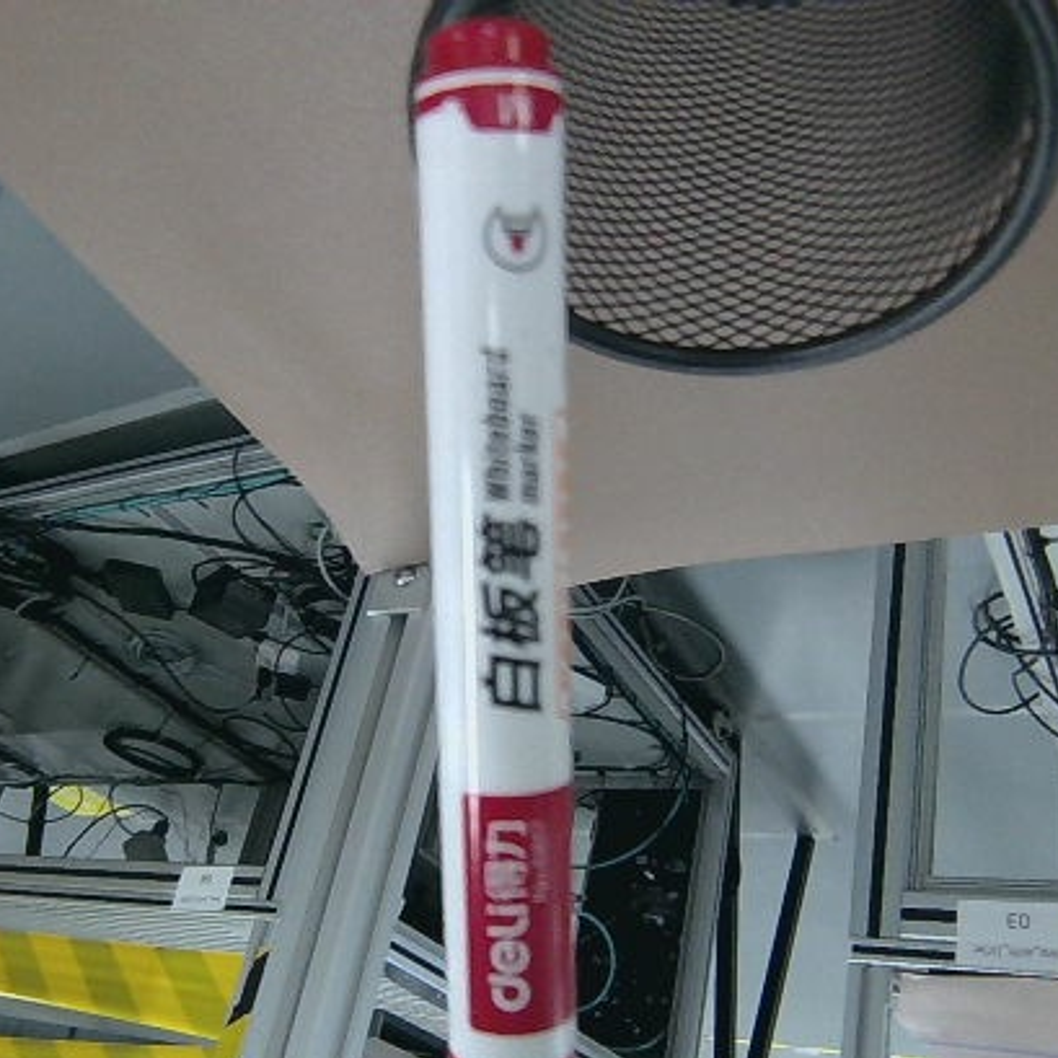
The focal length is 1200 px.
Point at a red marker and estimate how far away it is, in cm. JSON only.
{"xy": [490, 89], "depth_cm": 10.9}
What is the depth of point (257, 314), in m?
0.39
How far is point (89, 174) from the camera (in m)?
0.35
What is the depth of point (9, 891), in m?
1.62
